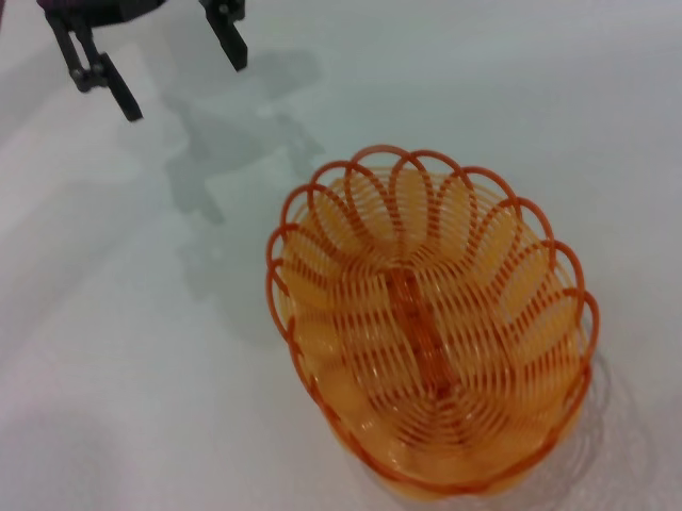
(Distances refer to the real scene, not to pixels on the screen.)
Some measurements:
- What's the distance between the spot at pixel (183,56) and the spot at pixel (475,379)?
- 36.9 centimeters
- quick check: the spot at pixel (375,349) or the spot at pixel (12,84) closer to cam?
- the spot at pixel (375,349)
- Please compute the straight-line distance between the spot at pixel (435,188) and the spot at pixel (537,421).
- 13.3 centimeters
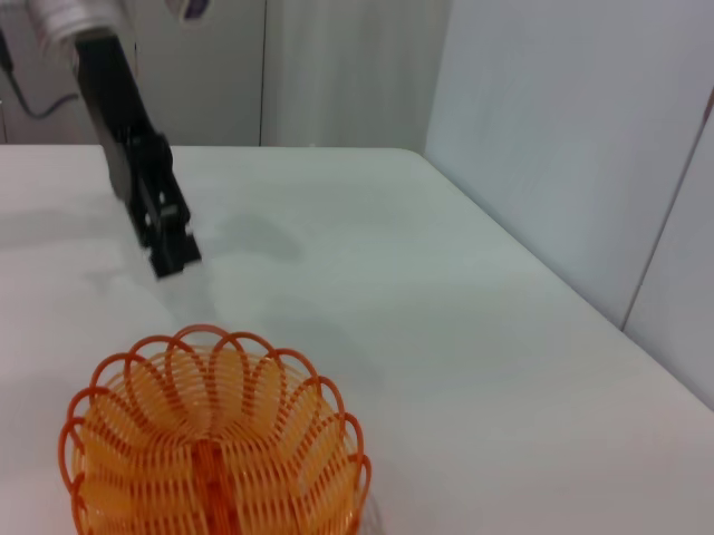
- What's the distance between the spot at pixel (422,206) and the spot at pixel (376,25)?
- 40.9 centimeters
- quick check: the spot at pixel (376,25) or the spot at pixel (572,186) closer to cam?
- the spot at pixel (572,186)
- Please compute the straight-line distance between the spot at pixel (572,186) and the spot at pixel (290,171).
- 31.4 centimeters
